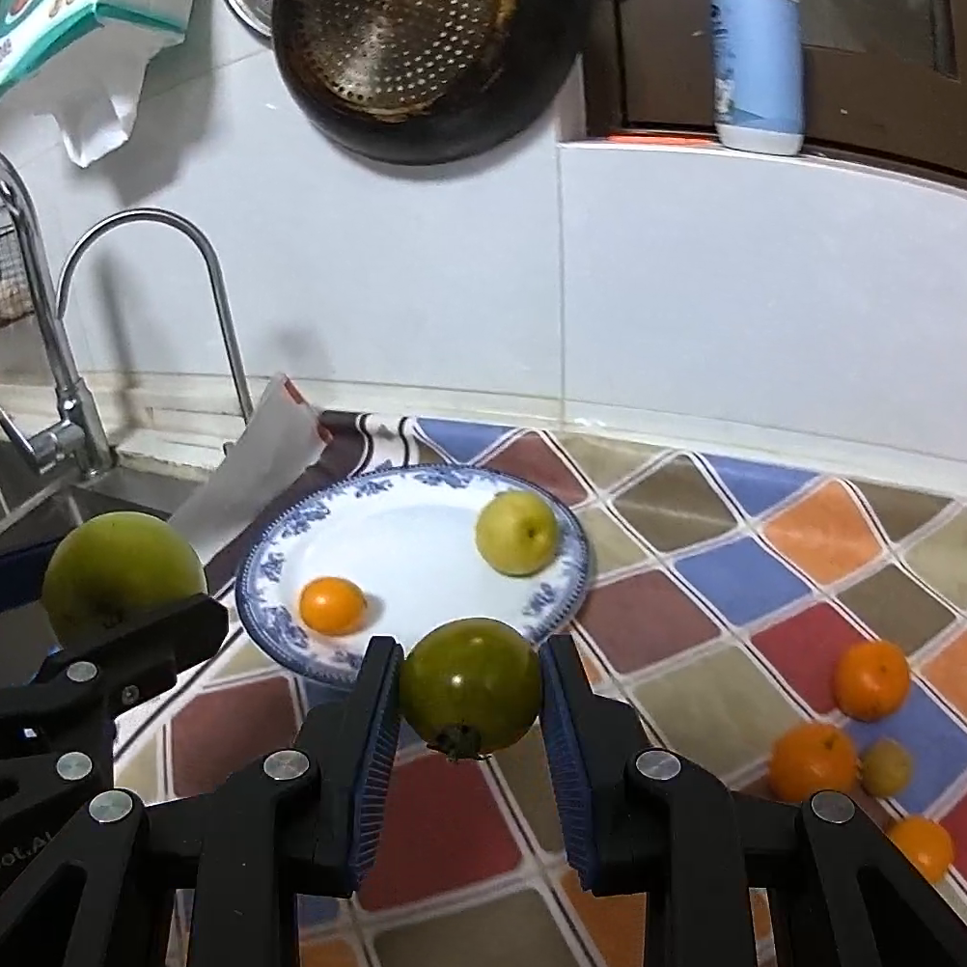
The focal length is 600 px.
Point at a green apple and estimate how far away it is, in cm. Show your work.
Pixel: (517, 527)
Endpoints: (516, 490), (516, 575)
Size in pixels = 575 - 490 = 85 px
Actual size: about 5.0 cm
Distance = focal length * actual size / size in pixels = 600 * 5.0 / 85 = 35.3 cm
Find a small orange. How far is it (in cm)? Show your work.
Pixel: (329, 601)
Endpoints: (299, 597), (364, 613)
Size in pixels = sqrt((364 - 299)^2 + (613 - 597)^2) = 67 px
Actual size: about 3.7 cm
Distance = focal length * actual size / size in pixels = 600 * 3.7 / 67 = 33.1 cm
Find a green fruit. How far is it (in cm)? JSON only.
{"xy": [469, 688], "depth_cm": 10.4}
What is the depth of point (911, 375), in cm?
31.9
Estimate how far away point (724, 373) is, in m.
0.379
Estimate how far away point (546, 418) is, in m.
0.448
